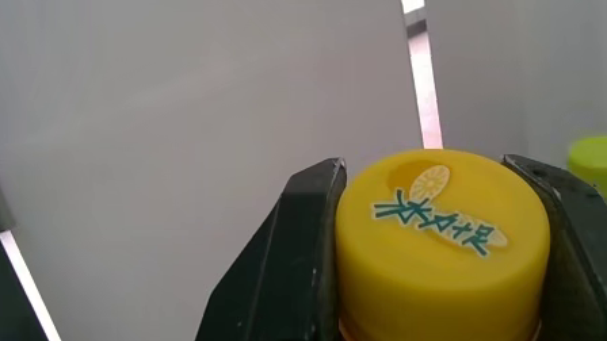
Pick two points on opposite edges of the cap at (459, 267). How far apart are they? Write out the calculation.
True size ≈ 2.7 cm
Endpoints: (338, 267), (545, 267)
Size in the image = 545 − 338 = 207 px
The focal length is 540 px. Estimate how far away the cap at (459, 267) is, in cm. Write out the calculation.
Depth = focal length × true size / size in the image = 540 × 2.7 / 207 = 7.0 cm
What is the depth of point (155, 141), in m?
0.62
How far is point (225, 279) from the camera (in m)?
0.07
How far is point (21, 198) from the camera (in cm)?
52.4
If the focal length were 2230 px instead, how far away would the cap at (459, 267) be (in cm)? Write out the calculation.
Depth = focal length × true size / size in the image = 2230 × 2.7 / 207 = 29.1 cm
